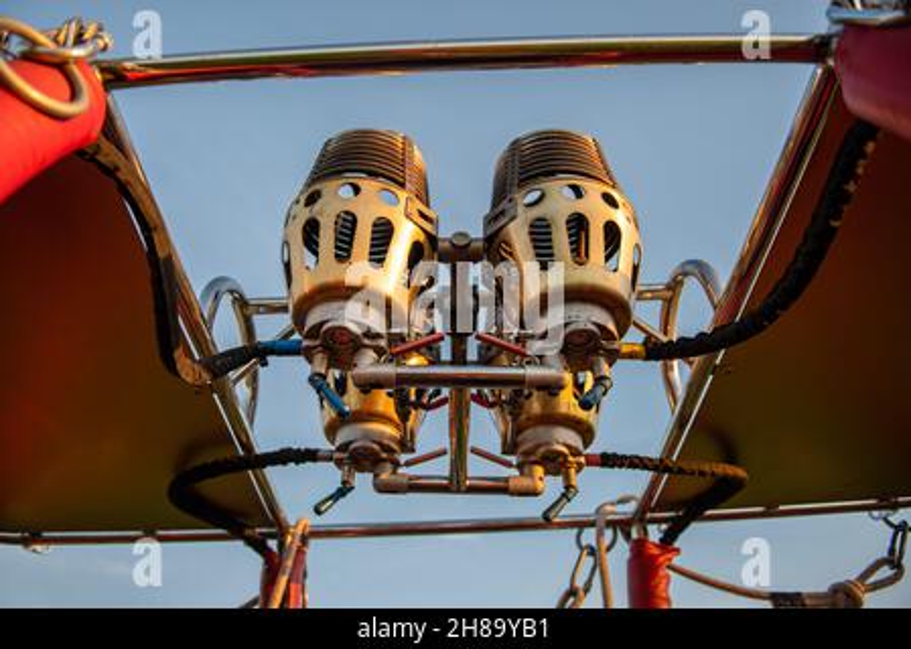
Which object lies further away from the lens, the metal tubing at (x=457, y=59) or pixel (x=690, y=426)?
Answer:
pixel (x=690, y=426)
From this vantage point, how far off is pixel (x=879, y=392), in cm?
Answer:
~275 cm
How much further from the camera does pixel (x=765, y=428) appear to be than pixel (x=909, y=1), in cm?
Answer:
~117 cm
